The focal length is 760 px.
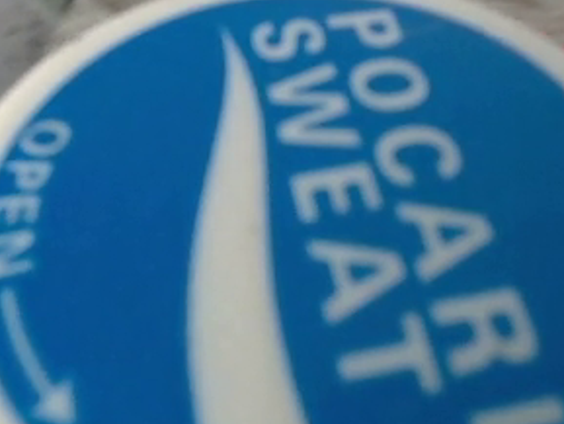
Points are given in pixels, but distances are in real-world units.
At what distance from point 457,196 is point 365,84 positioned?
14mm

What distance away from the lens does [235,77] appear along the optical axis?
0.234ft

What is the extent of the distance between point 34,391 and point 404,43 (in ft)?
0.146

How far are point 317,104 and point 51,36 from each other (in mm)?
909

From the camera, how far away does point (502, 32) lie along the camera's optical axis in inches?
2.89

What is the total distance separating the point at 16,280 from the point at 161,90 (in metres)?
0.022

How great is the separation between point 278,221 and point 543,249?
0.070 feet

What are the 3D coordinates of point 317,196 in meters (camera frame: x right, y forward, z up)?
(0.003, 0.064, 0.001)

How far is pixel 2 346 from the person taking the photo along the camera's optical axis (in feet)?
0.193

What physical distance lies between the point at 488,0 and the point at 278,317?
0.520 metres

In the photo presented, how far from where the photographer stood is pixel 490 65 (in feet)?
0.233

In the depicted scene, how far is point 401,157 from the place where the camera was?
0.216 feet

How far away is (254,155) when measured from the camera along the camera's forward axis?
0.066 meters

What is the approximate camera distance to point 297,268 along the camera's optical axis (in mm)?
61

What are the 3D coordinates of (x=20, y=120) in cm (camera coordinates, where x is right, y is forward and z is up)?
(-2.4, 7.1, 0.9)

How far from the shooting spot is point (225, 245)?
2.43 inches

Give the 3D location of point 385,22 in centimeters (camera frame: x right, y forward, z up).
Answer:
(1.0, 7.4, 1.9)

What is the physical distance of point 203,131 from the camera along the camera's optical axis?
0.223 ft
